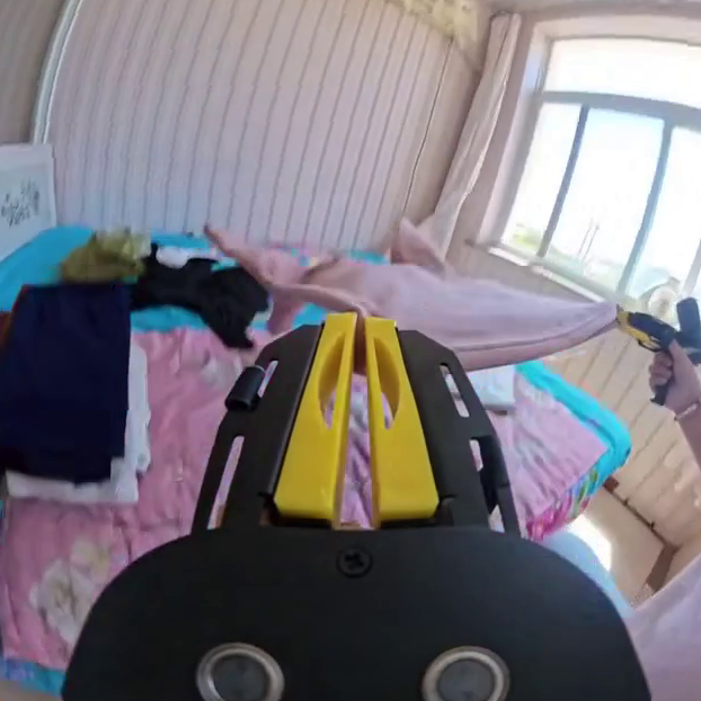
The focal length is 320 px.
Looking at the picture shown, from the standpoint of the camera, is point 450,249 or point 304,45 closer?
point 304,45

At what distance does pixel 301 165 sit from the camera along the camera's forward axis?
1915mm

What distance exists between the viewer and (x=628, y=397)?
1405 mm

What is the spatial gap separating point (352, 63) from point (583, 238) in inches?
79.40

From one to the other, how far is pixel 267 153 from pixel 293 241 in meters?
0.65

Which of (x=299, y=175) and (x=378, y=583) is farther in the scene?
(x=299, y=175)

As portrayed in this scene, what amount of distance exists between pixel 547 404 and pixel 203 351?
3.982 feet

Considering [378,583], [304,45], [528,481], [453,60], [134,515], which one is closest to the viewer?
[378,583]

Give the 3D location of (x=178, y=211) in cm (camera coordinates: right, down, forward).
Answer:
(-112.3, -86.2, 174.5)

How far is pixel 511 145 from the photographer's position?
1.92 meters

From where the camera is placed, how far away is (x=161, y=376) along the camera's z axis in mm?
731

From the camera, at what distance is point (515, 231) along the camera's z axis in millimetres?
2187

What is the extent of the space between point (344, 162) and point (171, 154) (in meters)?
1.18

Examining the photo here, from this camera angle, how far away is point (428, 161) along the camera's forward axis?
223.4 cm

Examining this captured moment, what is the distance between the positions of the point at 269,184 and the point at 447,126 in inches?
60.68

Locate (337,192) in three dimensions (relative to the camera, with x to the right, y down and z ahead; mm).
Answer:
(-106, -1150, 2127)

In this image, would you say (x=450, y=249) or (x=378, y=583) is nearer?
(x=378, y=583)

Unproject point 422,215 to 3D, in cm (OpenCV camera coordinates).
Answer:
(60.6, -114.0, 249.0)

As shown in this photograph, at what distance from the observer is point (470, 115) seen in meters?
1.98

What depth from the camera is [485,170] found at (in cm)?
209.4

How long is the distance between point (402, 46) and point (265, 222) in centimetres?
169.1

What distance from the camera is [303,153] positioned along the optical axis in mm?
1875

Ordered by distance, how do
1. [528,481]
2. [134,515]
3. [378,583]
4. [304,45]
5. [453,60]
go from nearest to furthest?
[378,583] < [134,515] < [528,481] < [304,45] < [453,60]
